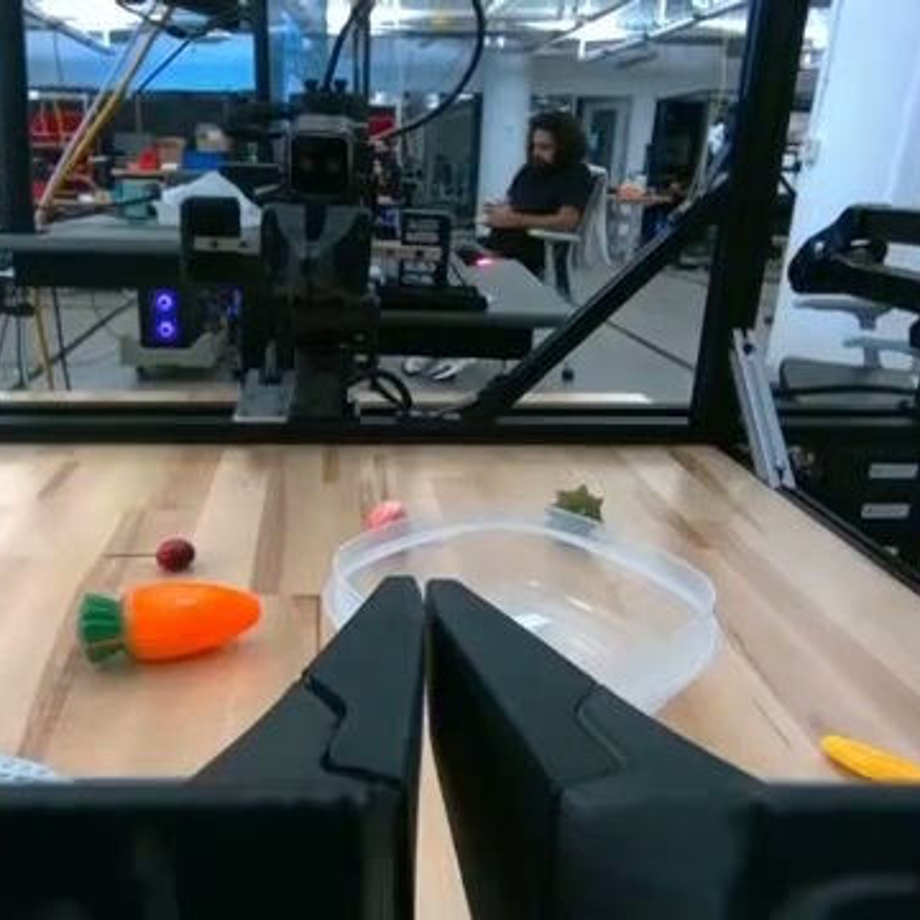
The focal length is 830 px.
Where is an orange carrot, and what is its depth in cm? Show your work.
Location: (177, 617)
Edge pixels: (80, 621), (256, 621)
Span in the image = 256 - 80 = 176 px
Real span ≈ 9.2 cm
Distance from the camera = focal length * real span / span in the image = 830 * 9.2 / 176 = 43.4 cm
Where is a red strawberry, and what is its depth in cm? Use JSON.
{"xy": [177, 553], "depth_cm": 53.7}
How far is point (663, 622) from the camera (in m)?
0.465
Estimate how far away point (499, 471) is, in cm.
70.1
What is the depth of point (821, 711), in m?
0.394
